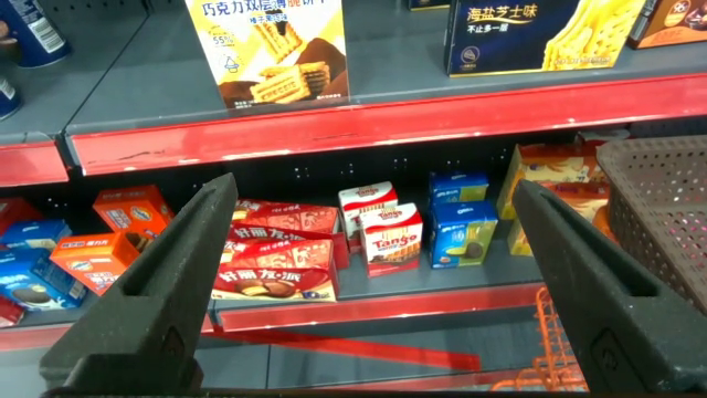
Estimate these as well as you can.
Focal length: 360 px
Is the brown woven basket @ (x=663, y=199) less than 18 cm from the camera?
No.
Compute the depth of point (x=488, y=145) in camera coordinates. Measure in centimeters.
74.0 cm.
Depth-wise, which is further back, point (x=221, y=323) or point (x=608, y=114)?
Point (x=221, y=323).
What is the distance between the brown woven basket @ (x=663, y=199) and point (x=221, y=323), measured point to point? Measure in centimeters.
66.7 cm.
